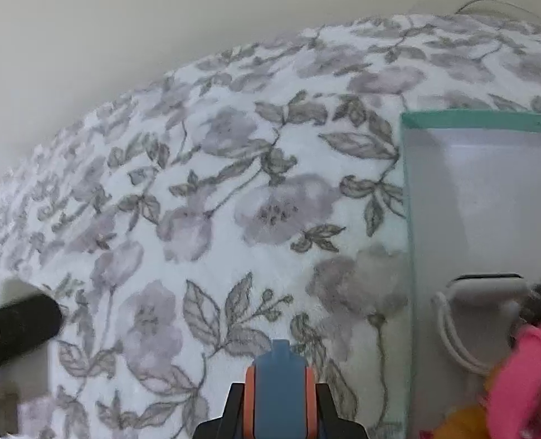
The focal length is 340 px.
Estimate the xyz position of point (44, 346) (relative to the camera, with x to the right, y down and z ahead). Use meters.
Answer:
(-0.082, 0.040, 0.097)

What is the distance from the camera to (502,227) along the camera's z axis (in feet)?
0.566

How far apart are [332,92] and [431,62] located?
0.342ft

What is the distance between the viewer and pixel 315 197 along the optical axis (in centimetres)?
23.8

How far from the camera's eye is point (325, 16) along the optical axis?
1.320 feet

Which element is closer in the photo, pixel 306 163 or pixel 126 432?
pixel 126 432

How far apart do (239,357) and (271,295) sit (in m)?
0.043

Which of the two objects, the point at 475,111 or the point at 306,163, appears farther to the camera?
the point at 306,163

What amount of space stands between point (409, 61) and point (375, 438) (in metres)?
0.320

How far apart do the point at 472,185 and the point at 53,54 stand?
2.139ft

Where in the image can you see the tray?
[515,126]

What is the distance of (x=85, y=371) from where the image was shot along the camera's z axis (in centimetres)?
23.3

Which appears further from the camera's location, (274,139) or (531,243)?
(274,139)

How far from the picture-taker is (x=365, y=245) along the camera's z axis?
0.669ft

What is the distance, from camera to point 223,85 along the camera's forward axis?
38.4 cm

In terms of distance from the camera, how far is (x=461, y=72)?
10.39 inches

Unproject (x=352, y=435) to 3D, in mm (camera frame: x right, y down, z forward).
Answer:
(22, 55, 74)

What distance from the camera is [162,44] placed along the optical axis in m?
0.469

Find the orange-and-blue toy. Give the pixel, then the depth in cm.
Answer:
[279,412], 8.9 cm
